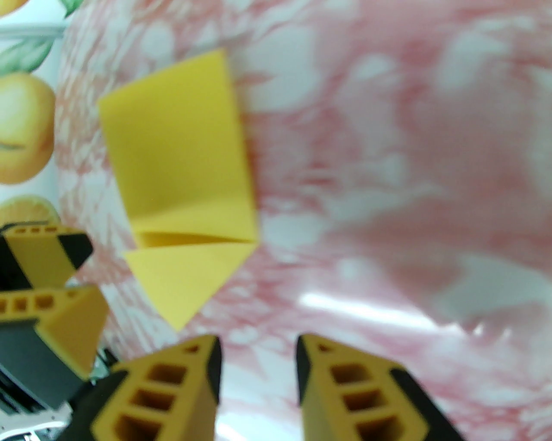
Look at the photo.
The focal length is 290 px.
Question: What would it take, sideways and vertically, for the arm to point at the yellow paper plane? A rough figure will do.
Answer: 5 cm to the left, then 6 cm up

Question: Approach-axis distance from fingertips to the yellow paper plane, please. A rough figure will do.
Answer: approx. 10 cm

